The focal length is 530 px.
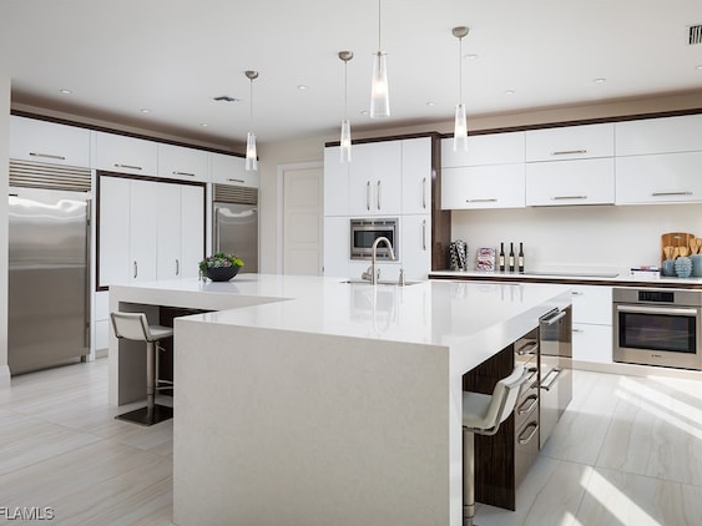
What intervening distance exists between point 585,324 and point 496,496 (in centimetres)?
282

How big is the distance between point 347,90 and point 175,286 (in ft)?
7.53

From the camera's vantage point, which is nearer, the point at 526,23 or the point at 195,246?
the point at 526,23

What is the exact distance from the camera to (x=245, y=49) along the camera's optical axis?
3.69m

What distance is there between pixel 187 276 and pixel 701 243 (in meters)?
5.20

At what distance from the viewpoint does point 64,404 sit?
3807mm

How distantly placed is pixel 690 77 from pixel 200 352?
4.31 meters

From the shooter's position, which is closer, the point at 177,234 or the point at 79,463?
the point at 79,463

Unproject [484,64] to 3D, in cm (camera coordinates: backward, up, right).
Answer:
(-391, 148, 99)

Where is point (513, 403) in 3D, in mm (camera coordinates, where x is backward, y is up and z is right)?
(-1792, -478, 552)

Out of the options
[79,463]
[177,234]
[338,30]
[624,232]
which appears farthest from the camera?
[177,234]

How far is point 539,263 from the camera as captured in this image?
5414 mm

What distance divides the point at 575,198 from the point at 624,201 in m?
0.41

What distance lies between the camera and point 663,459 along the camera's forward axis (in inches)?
109

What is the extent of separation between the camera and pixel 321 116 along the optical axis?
5576 mm

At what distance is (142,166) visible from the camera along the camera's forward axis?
5605 mm

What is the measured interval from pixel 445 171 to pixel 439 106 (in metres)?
0.69

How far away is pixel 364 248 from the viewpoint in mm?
5849

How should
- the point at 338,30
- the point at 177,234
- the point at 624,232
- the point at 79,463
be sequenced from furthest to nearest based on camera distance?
the point at 177,234 > the point at 624,232 > the point at 338,30 > the point at 79,463

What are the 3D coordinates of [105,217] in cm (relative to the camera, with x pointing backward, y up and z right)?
(-526, 45, -240)

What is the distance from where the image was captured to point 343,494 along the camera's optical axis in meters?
1.76

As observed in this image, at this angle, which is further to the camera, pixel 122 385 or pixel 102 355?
pixel 102 355

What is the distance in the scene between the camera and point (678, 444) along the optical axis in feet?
9.70
